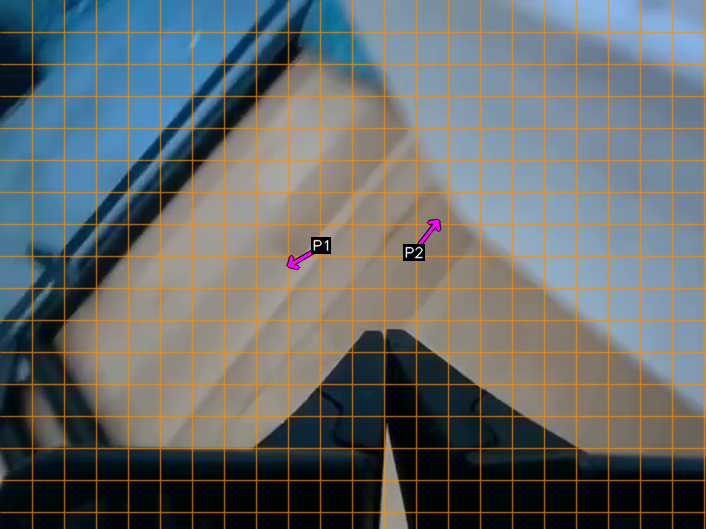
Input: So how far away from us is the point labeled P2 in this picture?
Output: 322 mm.
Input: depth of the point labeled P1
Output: 348 mm.
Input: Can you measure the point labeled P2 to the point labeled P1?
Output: 110 mm.
